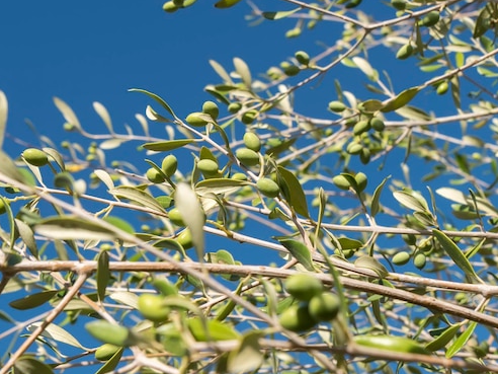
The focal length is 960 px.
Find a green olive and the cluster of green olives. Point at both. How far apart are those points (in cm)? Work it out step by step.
Green olive: at (303, 286), depth ≈ 47.1 cm
Cluster of green olives: at (308, 303), depth ≈ 48.0 cm
Offset across the image ≈ 1.0 cm
Depth offset = 48.0 - 47.1 = 0.9 cm
Distance = √(offset across the image² + depth offset²) = √(1.0² + 0.9²) = 1.3 cm
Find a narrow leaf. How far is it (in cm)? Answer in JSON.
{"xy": [191, 215], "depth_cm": 50.5}
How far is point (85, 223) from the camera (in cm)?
49.5
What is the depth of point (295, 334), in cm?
49.7
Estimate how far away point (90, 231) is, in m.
0.498
